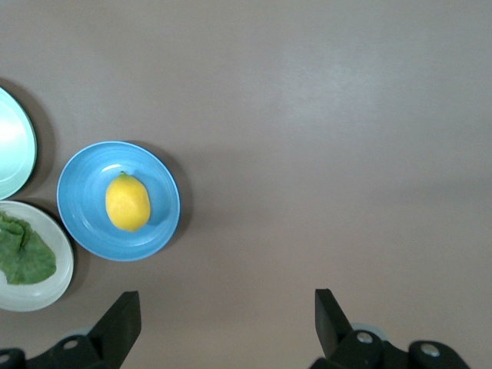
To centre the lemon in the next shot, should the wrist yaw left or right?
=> left
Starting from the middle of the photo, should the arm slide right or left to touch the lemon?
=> left
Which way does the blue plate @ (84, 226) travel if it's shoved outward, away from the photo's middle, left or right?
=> left
